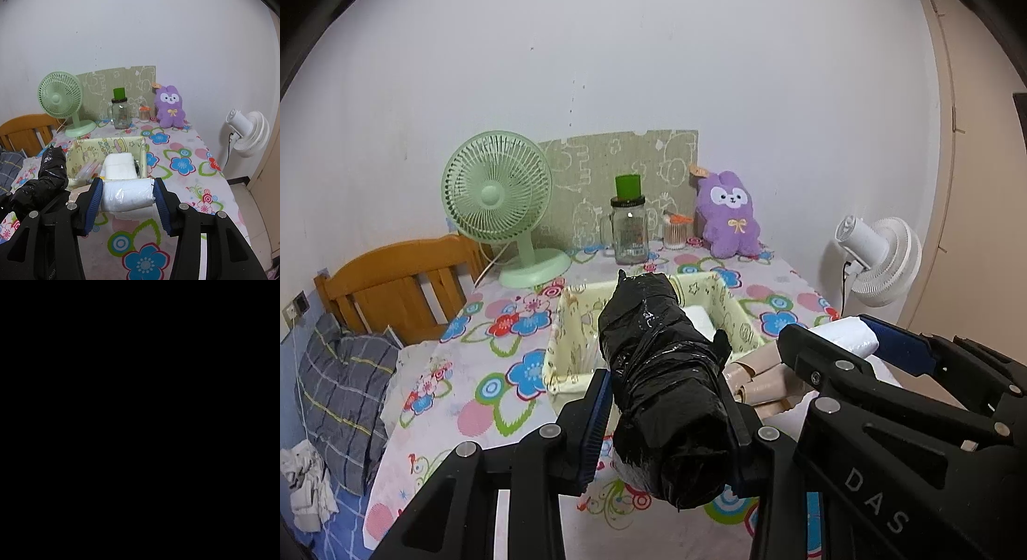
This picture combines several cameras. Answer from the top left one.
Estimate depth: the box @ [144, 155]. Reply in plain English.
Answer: 28.2 cm from the camera.
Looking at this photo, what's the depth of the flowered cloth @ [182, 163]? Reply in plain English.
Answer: Around 39.2 cm.
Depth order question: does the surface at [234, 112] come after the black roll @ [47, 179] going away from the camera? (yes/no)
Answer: yes
